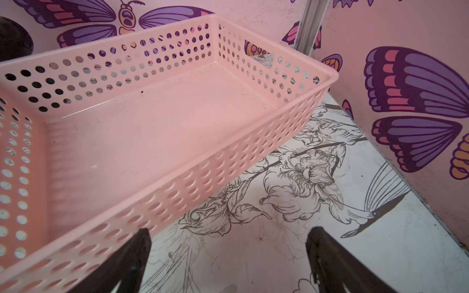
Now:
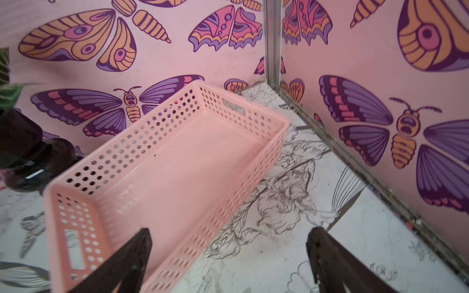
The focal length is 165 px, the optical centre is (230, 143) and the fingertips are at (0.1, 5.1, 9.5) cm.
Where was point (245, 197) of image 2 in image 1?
[249, 164]
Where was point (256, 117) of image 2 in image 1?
[287, 68]
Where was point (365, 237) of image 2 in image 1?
[410, 254]
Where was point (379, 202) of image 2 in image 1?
[429, 213]
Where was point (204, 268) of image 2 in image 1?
[174, 242]
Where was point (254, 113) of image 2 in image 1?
[285, 63]
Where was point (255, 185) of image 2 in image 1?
[265, 154]
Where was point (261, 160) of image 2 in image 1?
[278, 122]
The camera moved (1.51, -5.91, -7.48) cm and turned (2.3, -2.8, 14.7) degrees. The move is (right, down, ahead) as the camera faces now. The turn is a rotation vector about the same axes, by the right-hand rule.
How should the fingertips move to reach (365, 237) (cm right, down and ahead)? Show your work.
Same point in image 1: (410, 254)
Lens distortion: small
Corrected for the turn = (410, 254) rotated by (-2.3, 2.8, -14.7) degrees = (459, 216)
Disparity in x = 459 − 365 = 94 px
Pixels from centre = 459 − 230 = 229 px
Depth = (focal length × move right − pixels from centre × move ahead) ÷ disparity = (165 × 1.51 − 229 × (-7.48)) ÷ 94 = (249.15 − (-1712.92)) ÷ 94 = 1962.07 ÷ 94 = 20.9 cm
Right of the camera ≈ 17.2 cm
Down from the camera ≈ 11.1 cm
From the fingertips = (right, down, depth) − fingertips = (17.2, 11.1, 20.9) − (0.1, 5.1, 9.5) = (17.1, 6.0, 11.4) cm
Between the fingers? no
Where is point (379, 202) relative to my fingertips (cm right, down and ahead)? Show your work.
Same point in image 1: (429, 213)
Lens distortion: small
Corrected for the turn = (429, 213) rotated by (-2.3, 2.8, -14.7) degrees = (466, 167)
Disparity in x = 466 − 379 = 87 px
Pixels from centre = 466 − 230 = 236 px
Depth = (focal length × move right − pixels from centre × move ahead) ÷ disparity = (165 × 1.51 − 236 × (-7.48)) ÷ 87 = (249.15 − (-1765.28)) ÷ 87 = 2014.43 ÷ 87 = 23.2 cm
Right of the camera ≈ 21.0 cm
Down from the camera ≈ 7.7 cm
From the fingertips = (right, down, depth) − fingertips = (21.0, 7.7, 23.2) − (0.1, 5.1, 9.5) = (20.9, 2.6, 13.7) cm
Between the fingers? no
